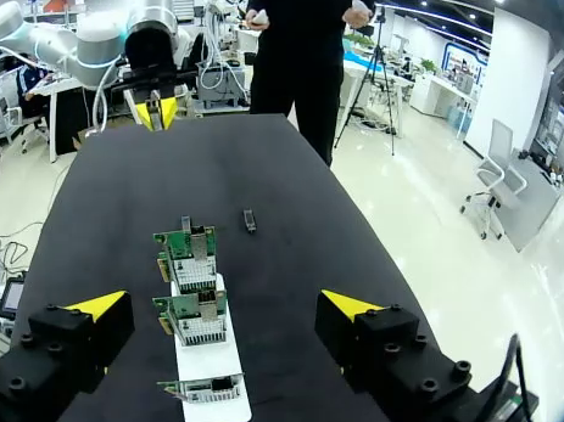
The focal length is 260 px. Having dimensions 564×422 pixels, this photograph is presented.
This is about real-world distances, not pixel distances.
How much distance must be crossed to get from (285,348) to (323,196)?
0.328 m

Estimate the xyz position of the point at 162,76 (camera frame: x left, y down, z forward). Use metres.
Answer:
(0.164, -0.198, 0.305)

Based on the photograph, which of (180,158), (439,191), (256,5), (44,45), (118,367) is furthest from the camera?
(439,191)

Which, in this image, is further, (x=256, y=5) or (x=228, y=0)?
(x=228, y=0)

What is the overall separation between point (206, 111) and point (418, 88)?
3827 millimetres

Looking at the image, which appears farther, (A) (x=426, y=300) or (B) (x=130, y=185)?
(A) (x=426, y=300)

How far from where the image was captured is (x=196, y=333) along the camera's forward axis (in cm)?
24.7

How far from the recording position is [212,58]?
210.5cm

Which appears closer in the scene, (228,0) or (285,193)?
(285,193)

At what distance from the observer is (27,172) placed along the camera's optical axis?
1560mm

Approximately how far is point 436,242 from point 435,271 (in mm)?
284

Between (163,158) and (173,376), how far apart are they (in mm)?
499

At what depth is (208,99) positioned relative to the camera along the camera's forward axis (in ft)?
7.876

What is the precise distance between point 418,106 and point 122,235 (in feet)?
16.460

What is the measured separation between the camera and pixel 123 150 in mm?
593

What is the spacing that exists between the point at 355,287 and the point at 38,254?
58.2 cm

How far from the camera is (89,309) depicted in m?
0.064

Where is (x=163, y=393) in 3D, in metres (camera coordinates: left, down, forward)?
(0.132, 0.230, 0.234)

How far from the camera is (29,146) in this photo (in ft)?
6.099

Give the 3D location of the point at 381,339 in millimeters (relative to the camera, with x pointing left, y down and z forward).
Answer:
(-33, 40, 70)

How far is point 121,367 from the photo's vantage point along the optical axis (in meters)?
0.241

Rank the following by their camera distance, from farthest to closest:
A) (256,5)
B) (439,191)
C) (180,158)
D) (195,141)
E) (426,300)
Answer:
(439,191) → (426,300) → (256,5) → (195,141) → (180,158)

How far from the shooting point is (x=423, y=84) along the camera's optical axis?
3.740 metres
